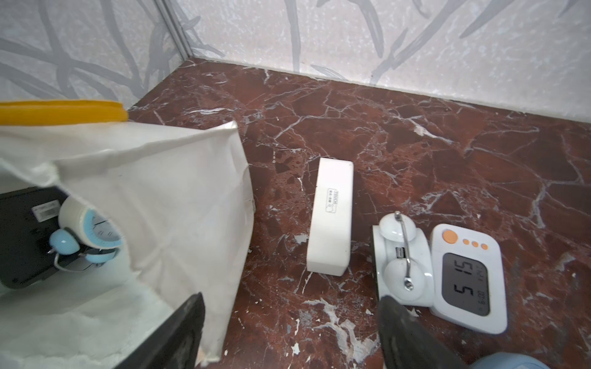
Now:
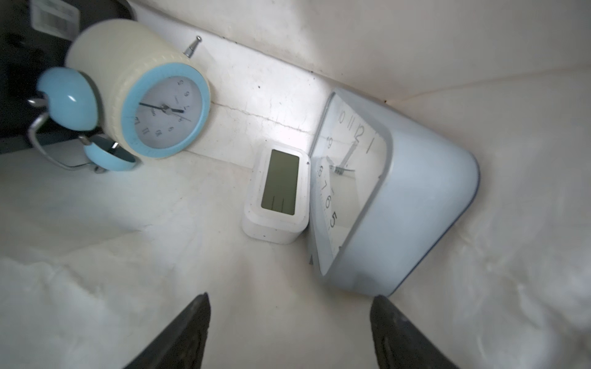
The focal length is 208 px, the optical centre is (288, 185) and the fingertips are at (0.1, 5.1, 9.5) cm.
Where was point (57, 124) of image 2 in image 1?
[63, 255]
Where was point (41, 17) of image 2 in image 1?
[41, 215]
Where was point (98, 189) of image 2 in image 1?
[100, 273]
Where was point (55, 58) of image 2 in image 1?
[54, 226]
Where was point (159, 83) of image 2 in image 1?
[94, 213]
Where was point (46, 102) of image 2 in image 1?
[54, 248]
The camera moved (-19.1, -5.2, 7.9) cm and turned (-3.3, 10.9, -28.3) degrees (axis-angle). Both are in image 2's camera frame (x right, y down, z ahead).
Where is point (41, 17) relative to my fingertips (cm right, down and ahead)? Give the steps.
Same point in image 1: (41, 215)
Lens distortion: small
Corrected for the turn = (41, 215) rotated by (3.3, -10.9, 28.3) degrees = (-62, 39)
Parallax in x = -62 − 41 = -103 px
Pixels from centre = -62 − 288 = -350 px
Depth = (focal length × move right − pixels from centre × move ahead) ÷ parallax = (208 × (-19.1) − (-350) × 7.9) ÷ (-103) = (-3972.8 − (-2765)) ÷ (-103) = -1207.8 ÷ (-103) = 11.7 cm
Right of the camera ≈ -13.9 cm
Down from the camera ≈ -8.9 cm
From the fingertips = (right, down, depth) − fingertips = (-13.9, -8.9, 11.7) − (0.1, 5.1, 9.5) = (-14.0, -14.0, 2.2) cm
Between the fingers? no
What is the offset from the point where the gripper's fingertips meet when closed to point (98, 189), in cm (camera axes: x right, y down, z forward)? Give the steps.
Same point in image 1: (100, 273)
Lens distortion: small
Corrected for the turn = (100, 273) rotated by (3.3, -10.9, 28.3) degrees = (-8, 146)
Parallax in x = -8 − 98 = -106 px
Pixels from centre = -8 − 288 = -296 px
Depth = (focal length × move right − pixels from centre × move ahead) ÷ parallax = (208 × (-19.1) − (-296) × 7.9) ÷ (-106) = (-3972.8 − (-2338.4)) ÷ (-106) = -1634.4 ÷ (-106) = 15.4 cm
Right of the camera = (x − centre x) × depth ÷ focal length = (98 − 288) × 15.4 ÷ 208 = -14.1 cm
Down from the camera = (y − centre y) × depth ÷ focal length = (189 − 185) × 15.4 ÷ 208 = 0.3 cm
From the fingertips = (right, down, depth) − fingertips = (-14.1, 0.3, 15.4) − (0.1, 5.1, 9.5) = (-14.2, -4.8, 5.9) cm
Between the fingers? no
